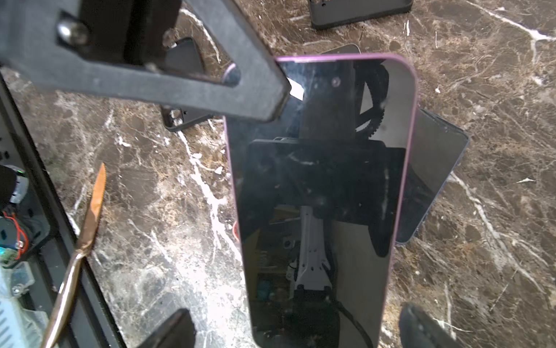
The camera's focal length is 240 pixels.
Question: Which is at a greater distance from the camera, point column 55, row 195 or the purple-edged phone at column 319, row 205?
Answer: Point column 55, row 195

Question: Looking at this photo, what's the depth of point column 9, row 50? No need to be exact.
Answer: Approx. 3 in

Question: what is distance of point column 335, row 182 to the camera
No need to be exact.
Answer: Approx. 4 in

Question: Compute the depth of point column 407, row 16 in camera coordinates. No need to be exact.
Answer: Approx. 13 in

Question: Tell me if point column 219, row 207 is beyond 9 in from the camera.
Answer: Yep

